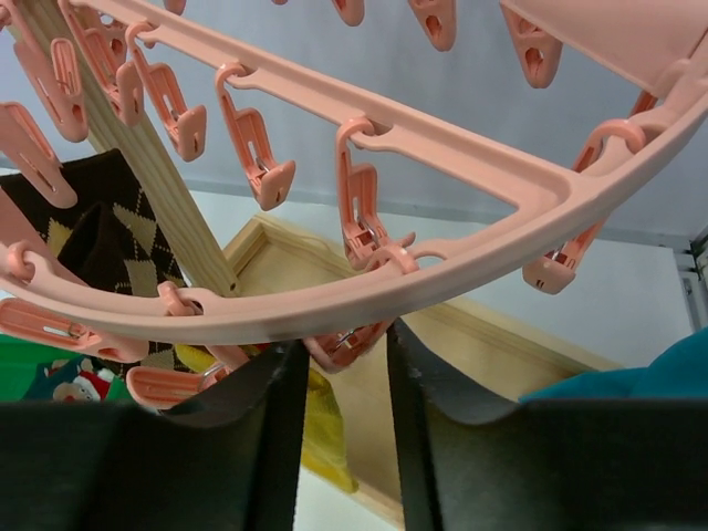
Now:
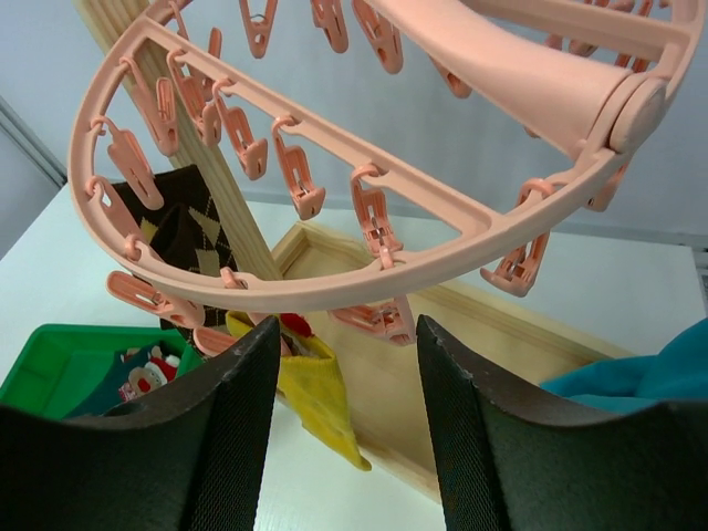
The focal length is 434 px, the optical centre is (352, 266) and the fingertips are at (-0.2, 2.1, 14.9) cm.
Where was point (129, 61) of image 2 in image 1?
[7, 5]
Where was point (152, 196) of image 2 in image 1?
[59, 190]
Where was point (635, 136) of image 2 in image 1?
out of view
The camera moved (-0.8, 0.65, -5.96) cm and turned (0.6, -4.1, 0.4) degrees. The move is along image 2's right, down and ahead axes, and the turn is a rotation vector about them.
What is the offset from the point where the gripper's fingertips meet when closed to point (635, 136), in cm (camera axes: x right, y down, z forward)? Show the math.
Same point in image 1: out of view, so can't triangulate
Depth by eye ≈ 15.4 cm
Right of the camera ≈ 10.2 cm
Down from the camera ≈ -4.7 cm
Offset = (right, down, depth) - fingertips = (10.2, -4.7, 15.4) - (-0.2, 2.1, 14.9) = (10.4, -6.8, 0.5) cm
Would closing now pinch that exact spot? no
